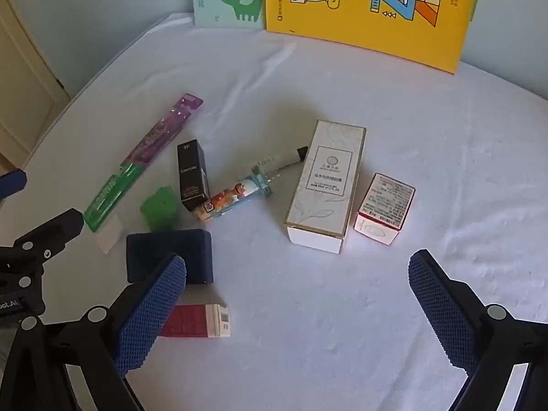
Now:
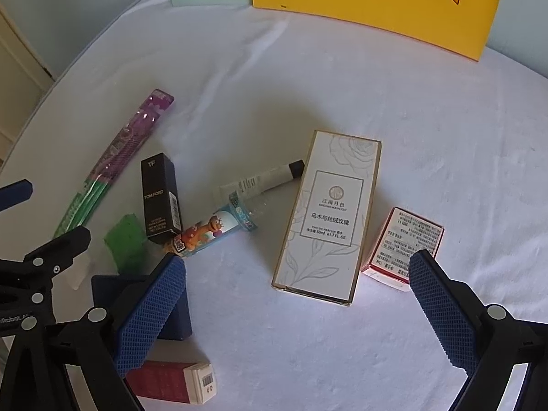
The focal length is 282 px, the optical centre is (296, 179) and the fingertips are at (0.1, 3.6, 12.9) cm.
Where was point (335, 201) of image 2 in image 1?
[331, 166]
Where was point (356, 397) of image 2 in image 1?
[350, 337]
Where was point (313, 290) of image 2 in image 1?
[316, 226]
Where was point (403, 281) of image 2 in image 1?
[384, 226]
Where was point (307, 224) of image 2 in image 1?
[311, 180]
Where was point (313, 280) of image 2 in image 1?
[315, 219]
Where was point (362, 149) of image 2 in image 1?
[351, 132]
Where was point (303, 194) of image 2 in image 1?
[308, 162]
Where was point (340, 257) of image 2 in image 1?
[335, 203]
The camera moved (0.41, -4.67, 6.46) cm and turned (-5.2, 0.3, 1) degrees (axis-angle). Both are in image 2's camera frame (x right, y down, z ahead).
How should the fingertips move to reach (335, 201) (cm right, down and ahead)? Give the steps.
In image 1: (331, 166)
Lens distortion: small
Corrected for the turn = (331, 166) rotated by (5.2, -0.3, -1) degrees = (329, 140)
Disparity in y = 140 − 201 = -61 px
Pixels from centre = 140 − 179 = -39 px
Depth = (focal length × move down − pixels from centre × move ahead) / disparity = (282 × (-4.67) − (-39) × 6.46) / (-61) = (-1316.94 − (-251.94)) / (-61) = -1065 / (-61) = 17.5 cm
Right of the camera = (x − centre x) × depth / focal length = (335 − 296) × 17.5 / 282 = 2.4 cm
Down from the camera = (y − centre y) × depth / focal length = (201 − 179) × 17.5 / 282 = 1.4 cm
Offset = (right, down, depth) − fingertips = (2.4, 1.4, 17.5) − (0.1, 3.6, 12.9) = (2.3, -2.2, 4.6) cm
Between the fingers? no
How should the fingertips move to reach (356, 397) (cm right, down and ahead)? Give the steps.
In image 1: (350, 337)
Lens distortion: too large to triangulate
Depth by eye ≈ 15.7 cm
Right of the camera ≈ 4.4 cm
Down from the camera ≈ 16.0 cm
Offset = (right, down, depth) − fingertips = (4.4, 16.0, 15.7) − (0.1, 3.6, 12.9) = (4.3, 12.4, 2.8) cm
Between the fingers? no
